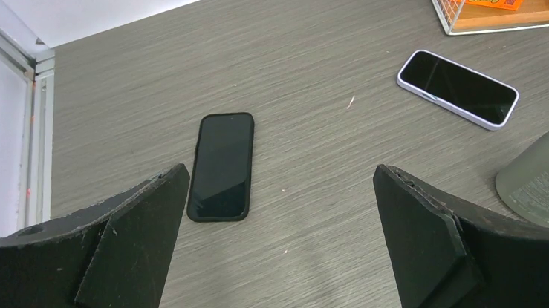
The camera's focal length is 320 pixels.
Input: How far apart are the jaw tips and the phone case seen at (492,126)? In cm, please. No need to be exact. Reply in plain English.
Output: About 37 centimetres.
